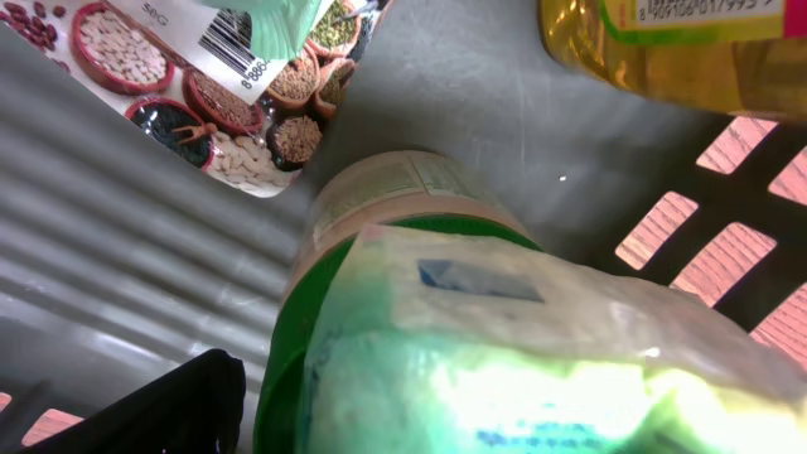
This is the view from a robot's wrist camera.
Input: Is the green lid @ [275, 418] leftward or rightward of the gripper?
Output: left
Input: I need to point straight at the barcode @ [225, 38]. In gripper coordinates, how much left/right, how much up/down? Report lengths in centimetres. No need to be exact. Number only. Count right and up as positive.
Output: -4, 7
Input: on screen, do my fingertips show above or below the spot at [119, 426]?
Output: above
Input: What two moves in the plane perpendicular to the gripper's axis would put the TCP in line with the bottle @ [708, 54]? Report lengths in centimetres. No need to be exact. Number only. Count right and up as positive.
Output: 5, 7
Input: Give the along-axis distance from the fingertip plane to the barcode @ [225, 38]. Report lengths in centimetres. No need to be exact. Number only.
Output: 3
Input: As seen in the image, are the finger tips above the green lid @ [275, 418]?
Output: yes
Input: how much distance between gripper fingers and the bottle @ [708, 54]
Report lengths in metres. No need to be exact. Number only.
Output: 0.09
